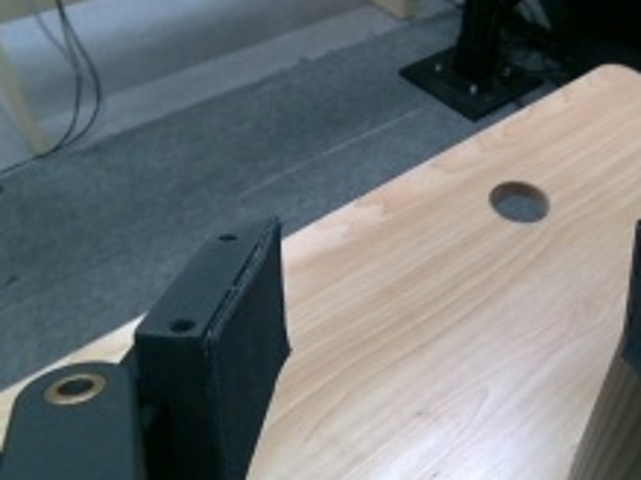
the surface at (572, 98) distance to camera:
60.1 cm
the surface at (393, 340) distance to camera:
42.1 cm
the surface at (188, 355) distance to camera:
7.0 cm
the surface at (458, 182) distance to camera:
52.5 cm
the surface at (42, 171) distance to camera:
160.2 cm
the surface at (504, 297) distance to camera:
44.0 cm
